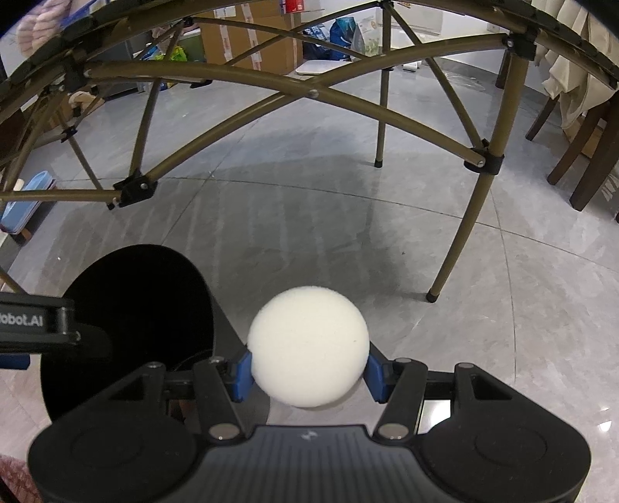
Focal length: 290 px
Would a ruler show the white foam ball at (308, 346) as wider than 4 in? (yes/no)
No

